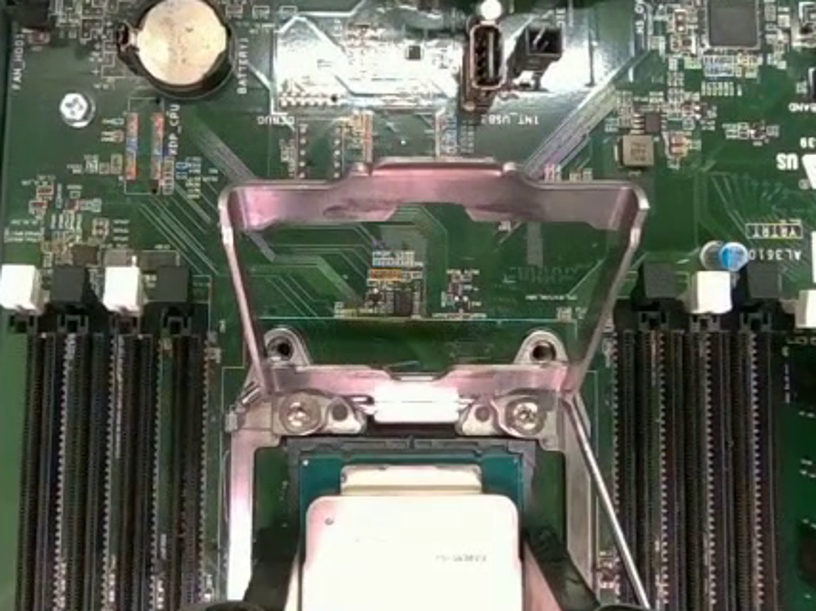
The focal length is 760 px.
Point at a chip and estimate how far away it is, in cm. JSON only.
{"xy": [729, 16], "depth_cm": 17.0}
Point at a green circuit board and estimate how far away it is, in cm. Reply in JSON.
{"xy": [679, 92], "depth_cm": 16.9}
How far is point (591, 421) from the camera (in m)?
0.160
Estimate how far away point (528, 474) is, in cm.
15.6
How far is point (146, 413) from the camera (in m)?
0.159
